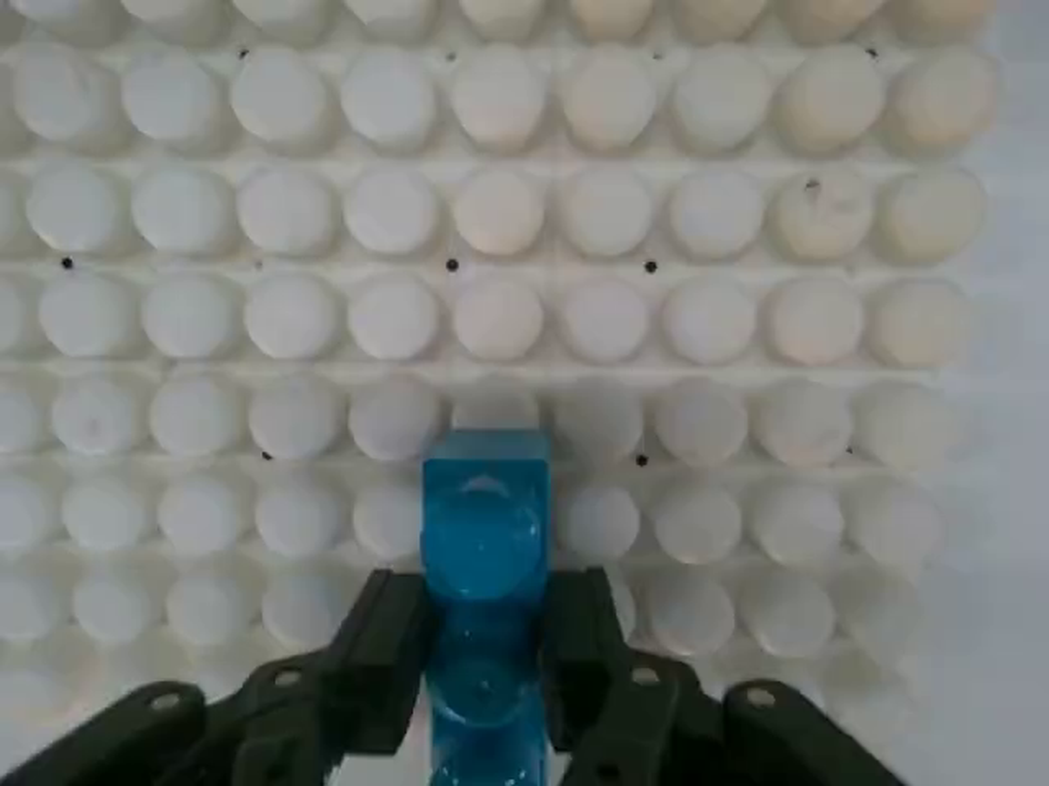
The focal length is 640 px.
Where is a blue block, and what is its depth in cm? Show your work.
Location: (484, 539)
Opposite edges: (435, 606), (540, 606)
Size in pixels = 540 - 435 = 105 px
Actual size ≈ 2.2 cm
Distance = focal length * actual size / size in pixels = 640 * 2.2 / 105 = 13.4 cm
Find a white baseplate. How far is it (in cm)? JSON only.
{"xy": [705, 212], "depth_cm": 18.1}
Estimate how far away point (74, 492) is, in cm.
20.1
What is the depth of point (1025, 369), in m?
0.207
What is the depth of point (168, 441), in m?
0.195
